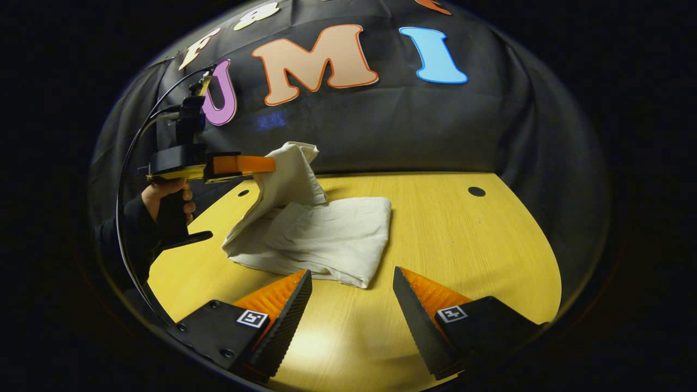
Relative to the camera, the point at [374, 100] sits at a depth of 20.2 centimeters.
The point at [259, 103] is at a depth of 21.8 centimeters.
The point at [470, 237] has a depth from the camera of 13.6 centimeters.
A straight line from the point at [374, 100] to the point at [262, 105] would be 18.1 centimeters long.
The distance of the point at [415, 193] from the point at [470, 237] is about 9.9 centimeters.
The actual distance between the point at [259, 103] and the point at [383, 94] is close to 19.7 centimeters.
